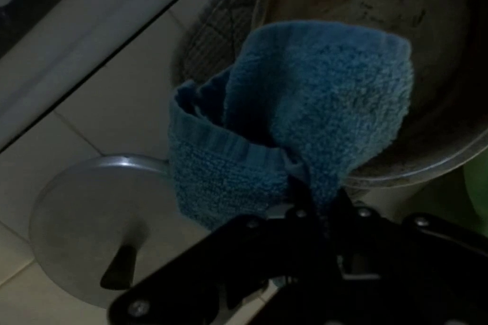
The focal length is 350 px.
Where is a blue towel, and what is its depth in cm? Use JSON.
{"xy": [297, 114], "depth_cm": 13.4}
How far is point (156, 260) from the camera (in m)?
0.29
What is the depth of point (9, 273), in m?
0.32
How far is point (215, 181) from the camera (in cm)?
15.4
